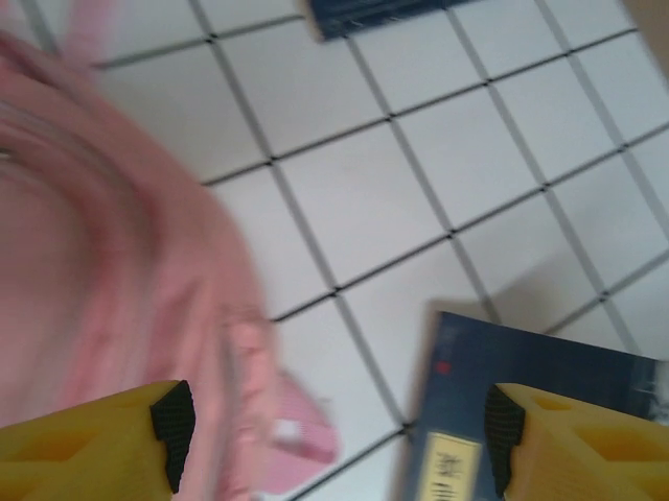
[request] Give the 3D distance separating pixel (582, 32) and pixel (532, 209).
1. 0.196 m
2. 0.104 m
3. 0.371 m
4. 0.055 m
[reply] 1
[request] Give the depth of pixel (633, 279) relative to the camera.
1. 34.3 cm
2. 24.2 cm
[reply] 1
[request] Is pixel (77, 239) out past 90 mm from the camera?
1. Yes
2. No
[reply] 1
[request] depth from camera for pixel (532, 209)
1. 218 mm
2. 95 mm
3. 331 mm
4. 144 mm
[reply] 3
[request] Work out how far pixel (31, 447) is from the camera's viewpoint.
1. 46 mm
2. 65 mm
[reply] 2
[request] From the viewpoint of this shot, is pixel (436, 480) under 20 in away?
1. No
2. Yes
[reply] 2
